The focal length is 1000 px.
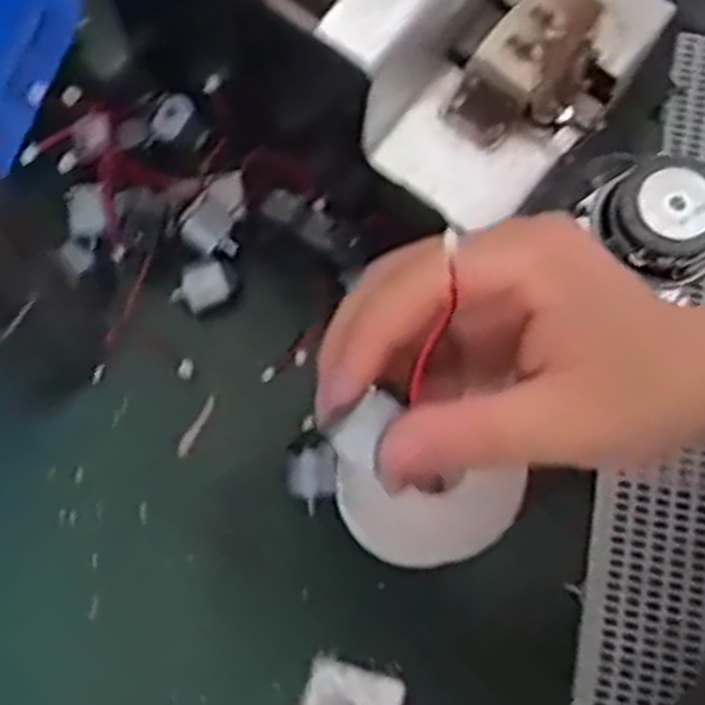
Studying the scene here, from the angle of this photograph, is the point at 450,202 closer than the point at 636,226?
Yes

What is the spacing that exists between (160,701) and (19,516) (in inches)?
3.56

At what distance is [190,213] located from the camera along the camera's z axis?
40.7 centimetres

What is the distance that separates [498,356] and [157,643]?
0.629 feet

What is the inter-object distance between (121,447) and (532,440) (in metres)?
0.21

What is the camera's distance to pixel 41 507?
0.40 m

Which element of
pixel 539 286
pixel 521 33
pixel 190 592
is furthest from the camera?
pixel 190 592

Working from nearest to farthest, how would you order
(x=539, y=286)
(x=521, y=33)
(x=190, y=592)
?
(x=539, y=286)
(x=521, y=33)
(x=190, y=592)

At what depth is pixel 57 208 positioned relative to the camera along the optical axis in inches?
16.09

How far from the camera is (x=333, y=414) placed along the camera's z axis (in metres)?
0.27

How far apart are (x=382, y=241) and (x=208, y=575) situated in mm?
151

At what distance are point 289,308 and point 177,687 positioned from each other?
0.16 m

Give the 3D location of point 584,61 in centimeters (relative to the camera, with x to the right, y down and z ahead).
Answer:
(8.4, -10.5, 36.1)

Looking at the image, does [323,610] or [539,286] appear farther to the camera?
[323,610]

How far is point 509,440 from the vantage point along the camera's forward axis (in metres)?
0.25

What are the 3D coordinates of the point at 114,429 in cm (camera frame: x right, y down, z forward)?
(-9.8, 3.2, 41.2)

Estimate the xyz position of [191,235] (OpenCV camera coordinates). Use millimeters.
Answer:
(-66, -48, 407)

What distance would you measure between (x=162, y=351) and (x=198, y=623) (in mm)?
111

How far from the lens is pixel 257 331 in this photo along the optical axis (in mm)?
426

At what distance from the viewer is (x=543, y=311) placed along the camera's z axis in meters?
0.26

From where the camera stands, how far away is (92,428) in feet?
1.35

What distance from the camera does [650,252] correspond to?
415 millimetres

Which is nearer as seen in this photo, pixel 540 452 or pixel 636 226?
pixel 540 452
